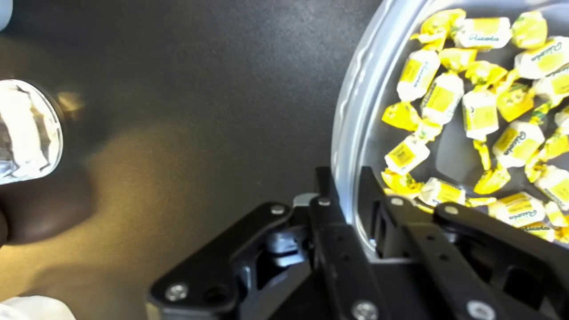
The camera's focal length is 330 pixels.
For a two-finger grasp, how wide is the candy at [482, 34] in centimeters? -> Approximately 1.5 cm.
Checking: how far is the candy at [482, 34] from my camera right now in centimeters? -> Approximately 16.1 cm.
